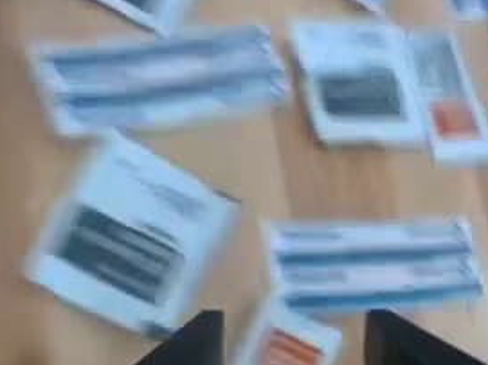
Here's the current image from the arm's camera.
Prompt: If the small packet at (139, 225) is struck on the side facing toward the thin white packet at (290, 347), which way does it get knocked from the camera's view, left or right? Answer in JSON.
Response: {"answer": "left"}

Prompt: Which side of the small packet at (139, 225), right or left from the camera's view, can a gripper come in from sideways with no risk of bumping the thin white packet at (290, 347)? Answer in JSON.
Response: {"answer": "left"}

